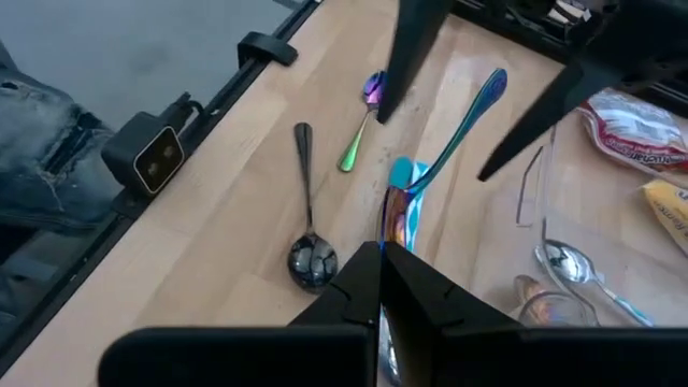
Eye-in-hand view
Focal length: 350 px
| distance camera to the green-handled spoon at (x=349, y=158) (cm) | 32.6 |
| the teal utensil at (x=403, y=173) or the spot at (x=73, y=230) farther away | spot at (x=73, y=230) |
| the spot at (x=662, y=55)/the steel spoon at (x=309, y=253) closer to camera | spot at (x=662, y=55) |
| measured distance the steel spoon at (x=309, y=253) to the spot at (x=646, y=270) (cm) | 34.2 |
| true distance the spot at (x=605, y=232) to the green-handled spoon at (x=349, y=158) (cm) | 27.7 |
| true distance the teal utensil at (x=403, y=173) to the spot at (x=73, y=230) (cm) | 47.1 |
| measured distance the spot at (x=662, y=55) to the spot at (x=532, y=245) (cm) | 24.4 |
